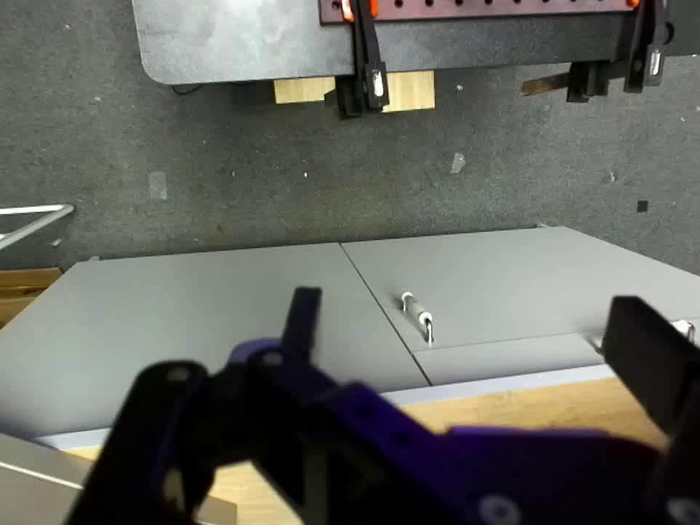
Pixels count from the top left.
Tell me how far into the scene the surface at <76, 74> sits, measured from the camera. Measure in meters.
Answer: The surface at <76, 74> sits about 1.233 meters away.
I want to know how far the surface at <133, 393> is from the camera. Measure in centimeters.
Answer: It's 11.0 centimeters away.
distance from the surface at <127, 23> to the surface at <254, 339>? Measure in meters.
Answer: Roughly 0.898 meters.
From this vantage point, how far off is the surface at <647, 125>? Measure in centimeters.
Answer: About 149.5 centimeters from the camera.
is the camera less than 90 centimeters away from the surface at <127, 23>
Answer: No
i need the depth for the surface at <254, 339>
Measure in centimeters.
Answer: Around 73.4 centimeters.
